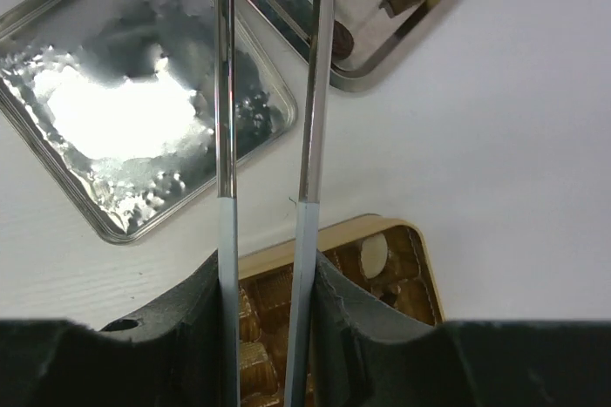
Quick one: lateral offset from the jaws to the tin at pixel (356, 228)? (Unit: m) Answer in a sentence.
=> The lateral offset of the tin at pixel (356, 228) from the gripper fingertips is 0.066 m to the right.
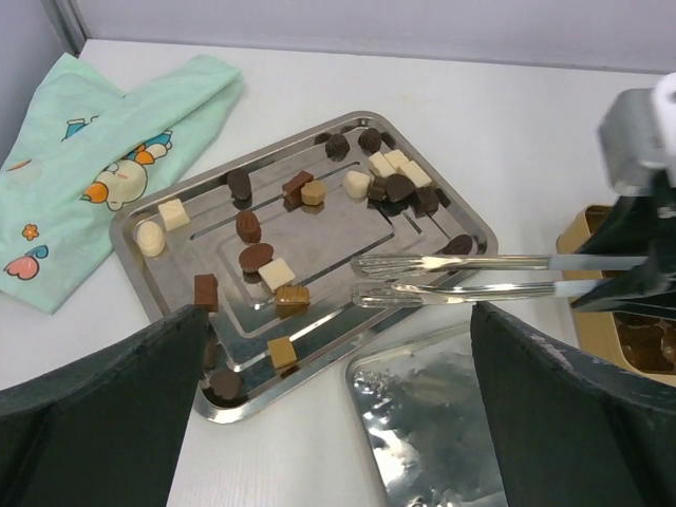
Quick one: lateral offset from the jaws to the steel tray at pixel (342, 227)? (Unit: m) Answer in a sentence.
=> The lateral offset of the steel tray at pixel (342, 227) from the gripper fingertips is 0.003 m to the right.
